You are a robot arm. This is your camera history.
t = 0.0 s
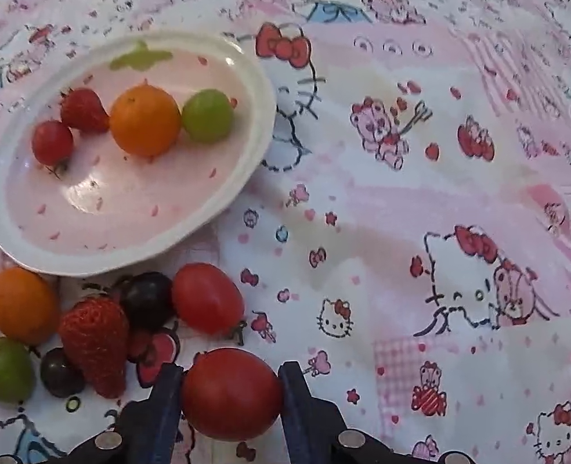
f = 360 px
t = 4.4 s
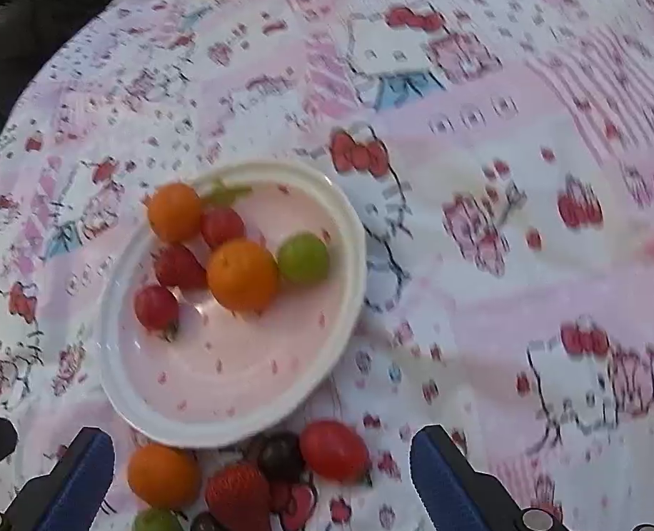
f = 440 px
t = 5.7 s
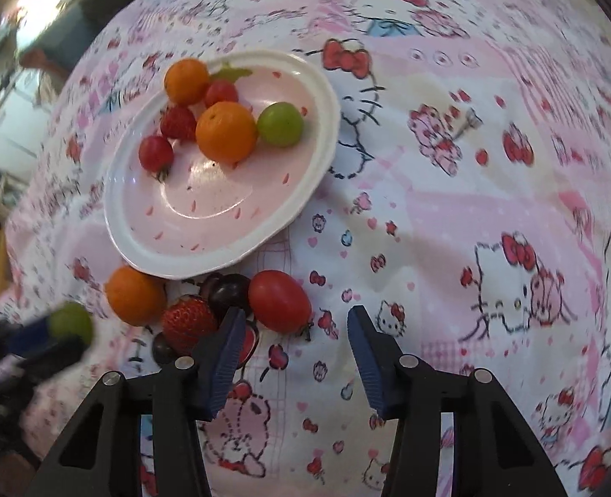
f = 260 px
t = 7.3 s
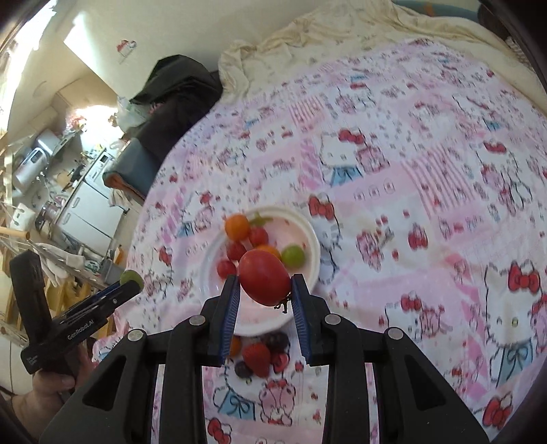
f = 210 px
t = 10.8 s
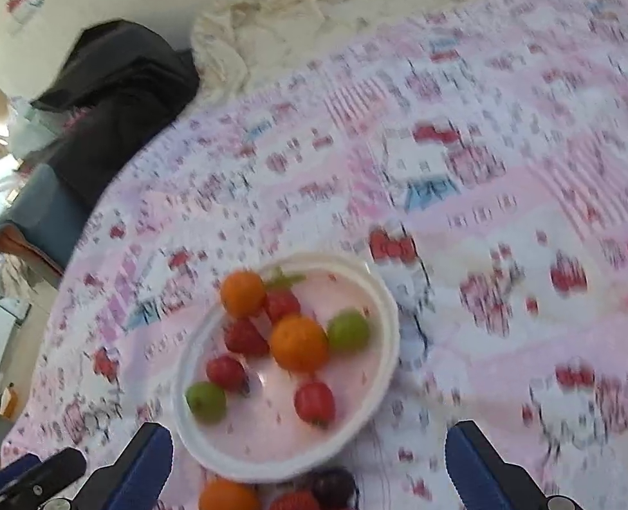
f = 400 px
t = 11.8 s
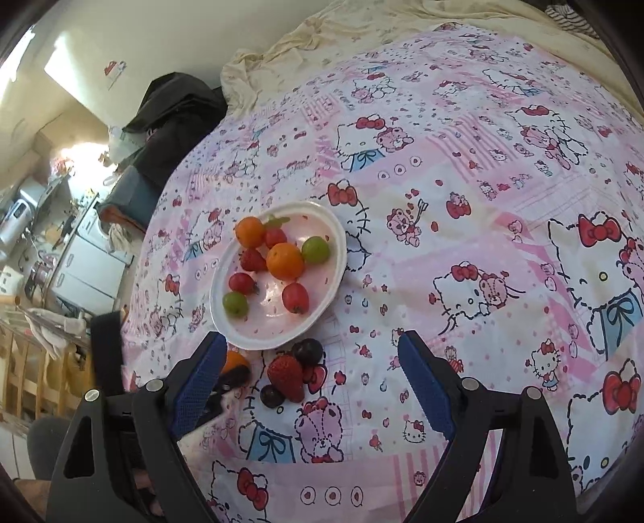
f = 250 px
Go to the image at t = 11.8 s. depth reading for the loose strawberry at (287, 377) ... 8.3 inches
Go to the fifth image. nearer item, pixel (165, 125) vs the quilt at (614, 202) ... The quilt at (614, 202)
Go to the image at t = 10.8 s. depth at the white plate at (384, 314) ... 10.9 inches
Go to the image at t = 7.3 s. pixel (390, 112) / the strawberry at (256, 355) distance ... 17.9 inches
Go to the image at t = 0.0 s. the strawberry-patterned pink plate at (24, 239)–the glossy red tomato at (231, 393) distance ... 6.2 inches
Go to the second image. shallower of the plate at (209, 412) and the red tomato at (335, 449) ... The red tomato
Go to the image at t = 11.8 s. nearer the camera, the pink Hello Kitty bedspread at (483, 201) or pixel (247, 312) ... The pink Hello Kitty bedspread at (483, 201)
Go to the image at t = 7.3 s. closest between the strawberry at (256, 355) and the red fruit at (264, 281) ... The red fruit
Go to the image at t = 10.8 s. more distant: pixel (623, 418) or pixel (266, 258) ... Pixel (266, 258)
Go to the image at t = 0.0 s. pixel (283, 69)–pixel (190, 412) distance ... 8.3 inches
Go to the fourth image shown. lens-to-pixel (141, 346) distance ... 2.3 inches
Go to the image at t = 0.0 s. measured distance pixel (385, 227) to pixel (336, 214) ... 0.9 inches
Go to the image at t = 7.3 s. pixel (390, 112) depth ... 12.1 inches
